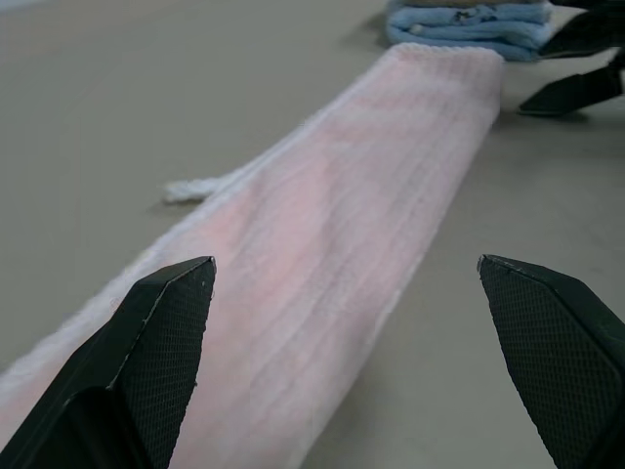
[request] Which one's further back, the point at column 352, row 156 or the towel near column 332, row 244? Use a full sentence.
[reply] Of the point at column 352, row 156 and the towel near column 332, row 244, the more distant from the viewpoint is the point at column 352, row 156.
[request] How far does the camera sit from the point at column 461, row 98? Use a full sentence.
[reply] The distance between the camera and the point at column 461, row 98 comes out to 0.316 m.
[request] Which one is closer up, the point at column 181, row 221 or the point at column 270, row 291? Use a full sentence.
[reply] Weighing the point at column 181, row 221 against the point at column 270, row 291 for camera distance, the nearer is the point at column 270, row 291.
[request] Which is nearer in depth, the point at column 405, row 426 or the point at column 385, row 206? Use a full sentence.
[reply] Comparing the point at column 405, row 426 and the point at column 385, row 206, the smaller distance from the camera belongs to the point at column 405, row 426.
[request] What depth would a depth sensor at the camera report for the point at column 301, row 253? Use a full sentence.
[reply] The distance between the camera and the point at column 301, row 253 comes out to 0.193 m.
